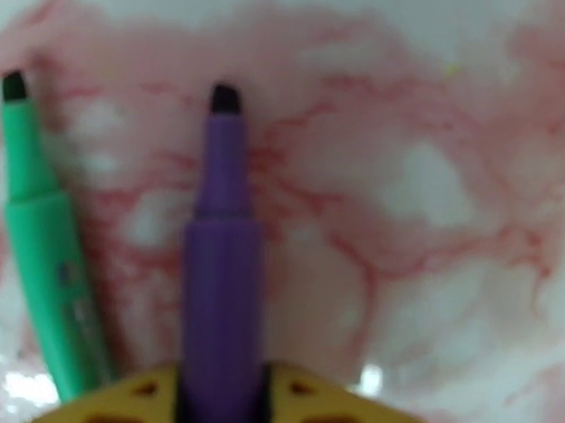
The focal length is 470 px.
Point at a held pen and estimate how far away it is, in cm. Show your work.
Pixel: (221, 261)
Opposite edges: (181, 300), (262, 300)
Size in pixels = 262 - 181 = 81 px
Actual size: about 1.4 cm
Depth = focal length * actual size / size in pixels = 470 * 1.4 / 81 = 8.1 cm
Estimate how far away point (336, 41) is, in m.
0.090
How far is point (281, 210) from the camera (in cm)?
9.4
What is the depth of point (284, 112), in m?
0.092
